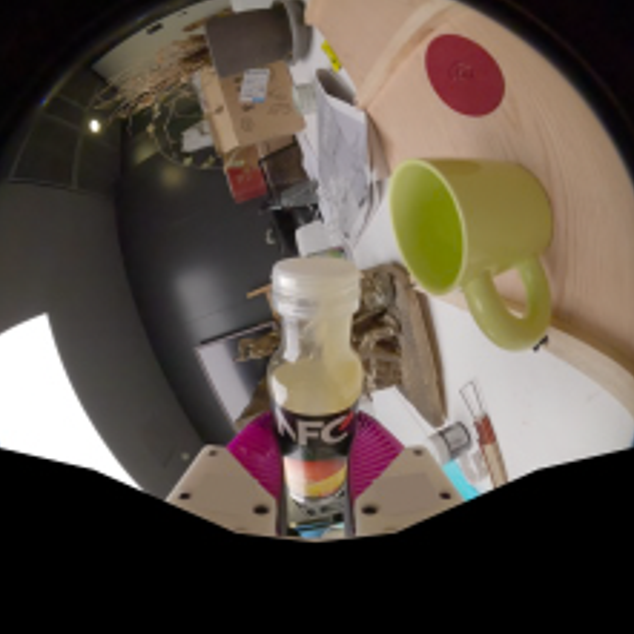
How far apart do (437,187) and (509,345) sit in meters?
0.103

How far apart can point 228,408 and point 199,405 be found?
394mm

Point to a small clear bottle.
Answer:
[314, 382]

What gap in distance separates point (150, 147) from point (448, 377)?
3548 millimetres

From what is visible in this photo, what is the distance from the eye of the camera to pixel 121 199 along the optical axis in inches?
78.14

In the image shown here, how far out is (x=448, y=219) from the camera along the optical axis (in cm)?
14.5

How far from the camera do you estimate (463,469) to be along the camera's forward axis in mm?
294

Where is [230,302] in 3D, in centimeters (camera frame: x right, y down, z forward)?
(-84.2, -13.9, 235.4)

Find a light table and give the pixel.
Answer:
(540, 167)

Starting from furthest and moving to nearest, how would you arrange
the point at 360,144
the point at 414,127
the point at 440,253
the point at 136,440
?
the point at 136,440 → the point at 360,144 → the point at 414,127 → the point at 440,253

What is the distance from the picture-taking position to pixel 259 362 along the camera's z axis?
7.896 ft

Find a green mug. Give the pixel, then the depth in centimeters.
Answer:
[466, 239], 9.0 centimeters

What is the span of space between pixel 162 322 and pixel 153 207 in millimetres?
1260

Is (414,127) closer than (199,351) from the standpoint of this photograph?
Yes

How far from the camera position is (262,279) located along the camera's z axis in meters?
2.335

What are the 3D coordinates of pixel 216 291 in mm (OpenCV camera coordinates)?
(-986, -252, 2320)

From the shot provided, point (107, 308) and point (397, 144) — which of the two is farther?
point (107, 308)

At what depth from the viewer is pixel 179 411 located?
96.69 inches

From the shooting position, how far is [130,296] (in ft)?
7.241

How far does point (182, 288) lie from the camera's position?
2279 mm
